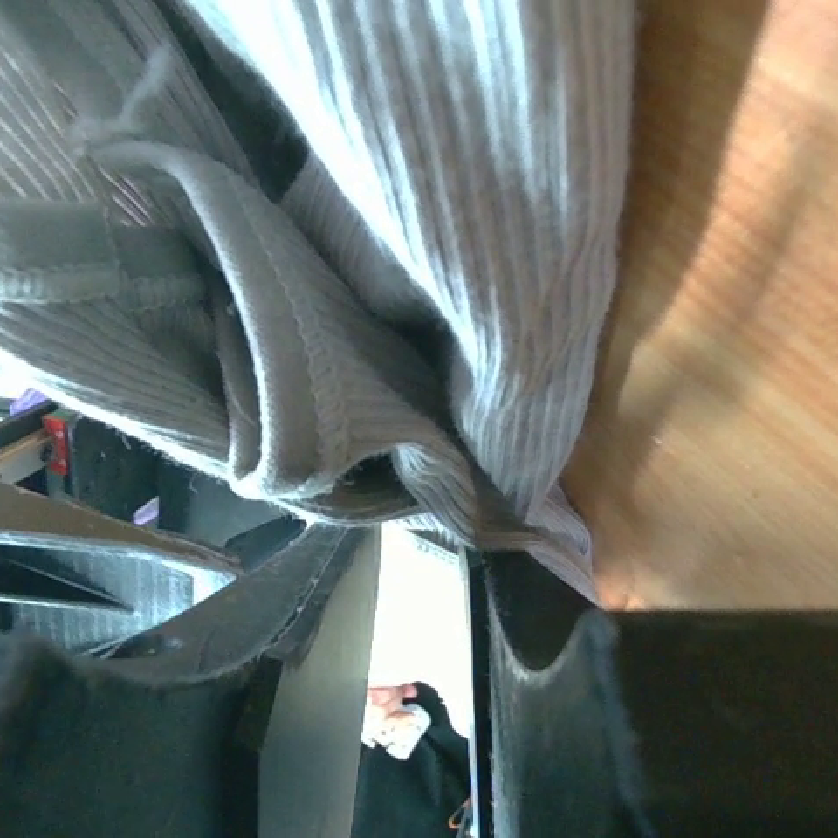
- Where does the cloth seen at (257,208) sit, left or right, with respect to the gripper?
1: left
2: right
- 1
